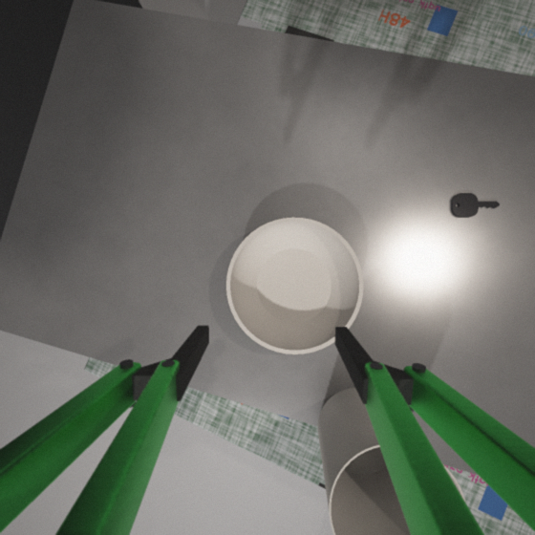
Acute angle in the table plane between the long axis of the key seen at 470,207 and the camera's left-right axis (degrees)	0
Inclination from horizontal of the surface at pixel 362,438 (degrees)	89
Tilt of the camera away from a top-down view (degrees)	7
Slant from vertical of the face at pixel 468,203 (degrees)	90
